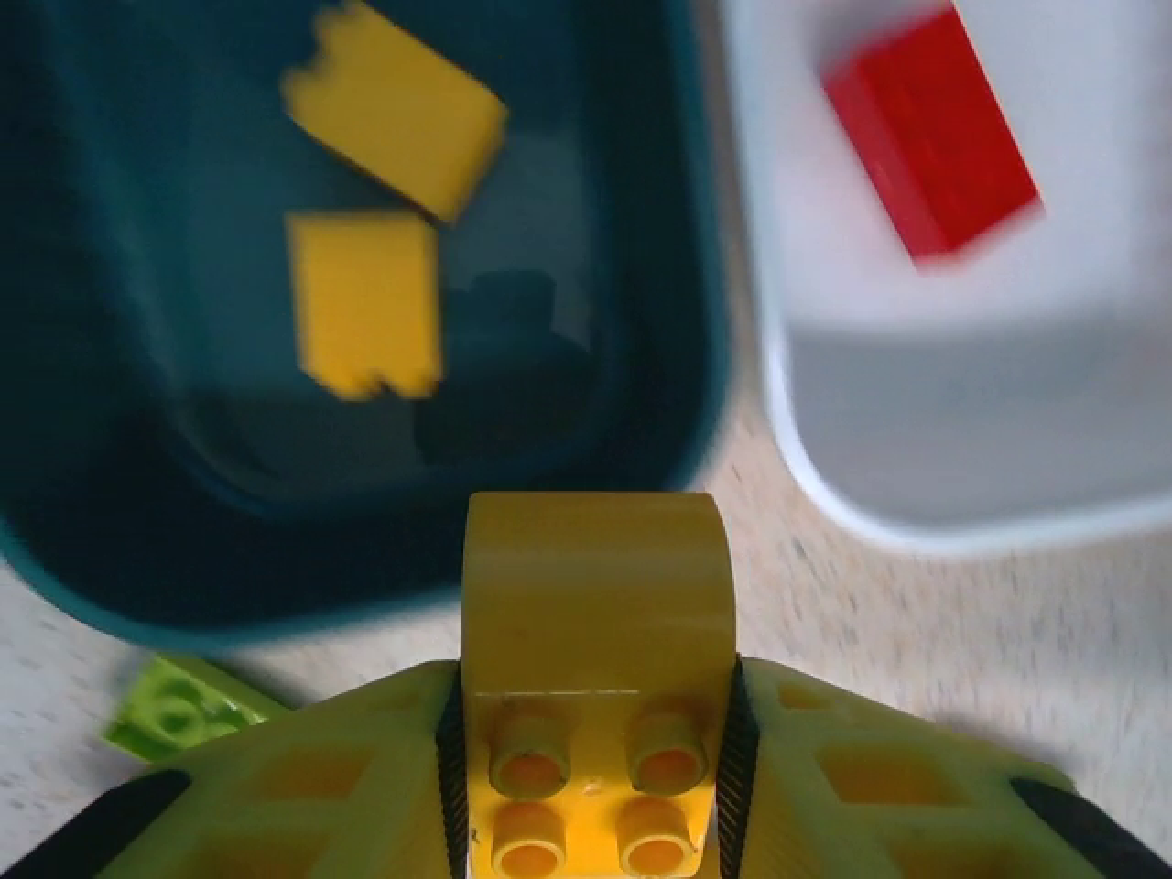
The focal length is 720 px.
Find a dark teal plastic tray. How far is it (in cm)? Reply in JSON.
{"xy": [206, 504], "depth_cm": 20.5}
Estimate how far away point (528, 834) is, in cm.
8.5
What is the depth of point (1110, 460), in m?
0.20
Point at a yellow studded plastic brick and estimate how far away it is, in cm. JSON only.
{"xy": [379, 99], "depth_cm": 16.8}
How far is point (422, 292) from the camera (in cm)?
17.7
